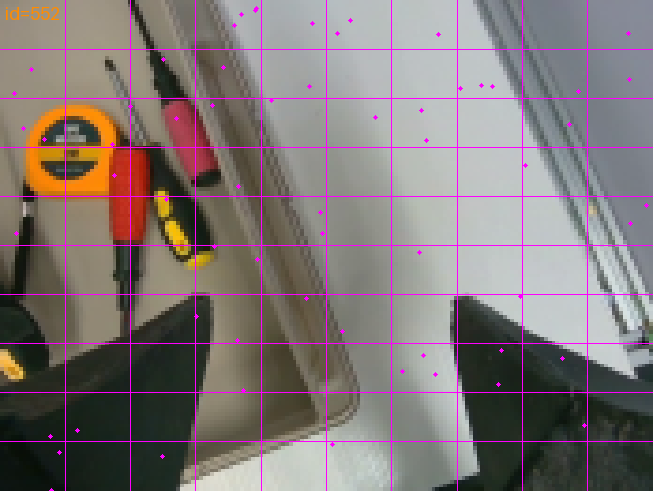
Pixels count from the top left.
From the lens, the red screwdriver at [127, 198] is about 28.8 centimeters away.
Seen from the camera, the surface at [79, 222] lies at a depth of 31.6 centimeters.
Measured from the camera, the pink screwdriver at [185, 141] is 29.8 centimeters away.
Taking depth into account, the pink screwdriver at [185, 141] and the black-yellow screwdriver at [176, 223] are 5.1 centimeters apart.
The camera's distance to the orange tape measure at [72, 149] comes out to 30.3 centimeters.
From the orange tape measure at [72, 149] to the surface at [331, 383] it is 24.9 centimeters.
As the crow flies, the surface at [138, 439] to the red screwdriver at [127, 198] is 21.7 centimeters.
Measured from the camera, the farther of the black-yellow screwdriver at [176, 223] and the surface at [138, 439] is the black-yellow screwdriver at [176, 223].
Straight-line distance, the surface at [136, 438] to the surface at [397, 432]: 41.6 centimeters.
